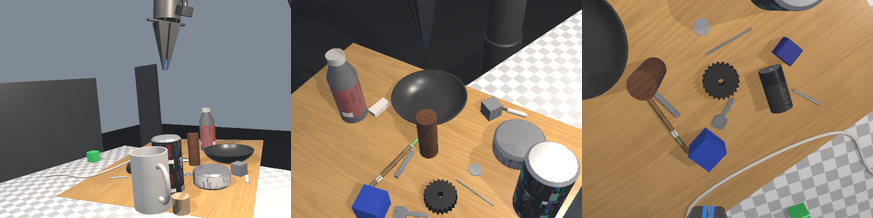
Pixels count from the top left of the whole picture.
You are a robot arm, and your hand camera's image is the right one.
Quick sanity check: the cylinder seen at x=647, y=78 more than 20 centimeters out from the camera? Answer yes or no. yes
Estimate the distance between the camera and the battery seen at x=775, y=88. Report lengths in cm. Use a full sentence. The image puts the battery seen at x=775, y=88 at a depth of 37.9 centimeters.
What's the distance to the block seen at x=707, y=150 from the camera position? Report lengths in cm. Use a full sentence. In this image, the depth of the block seen at x=707, y=150 is roughly 39.4 centimeters.
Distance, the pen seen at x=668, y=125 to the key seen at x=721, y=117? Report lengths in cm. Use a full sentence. The Euclidean distance from the pen seen at x=668, y=125 to the key seen at x=721, y=117 measures 7.8 centimeters.
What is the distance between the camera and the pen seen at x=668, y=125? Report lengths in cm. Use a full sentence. In this image, the depth of the pen seen at x=668, y=125 is roughly 40.9 centimeters.
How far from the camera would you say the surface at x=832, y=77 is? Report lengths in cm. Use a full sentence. The camera sees the surface at x=832, y=77 at a depth of 41.7 centimeters.
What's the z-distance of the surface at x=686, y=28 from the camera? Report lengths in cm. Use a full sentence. The camera is separated from the surface at x=686, y=28 by 37.4 centimeters.
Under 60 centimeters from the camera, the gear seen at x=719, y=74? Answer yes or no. yes
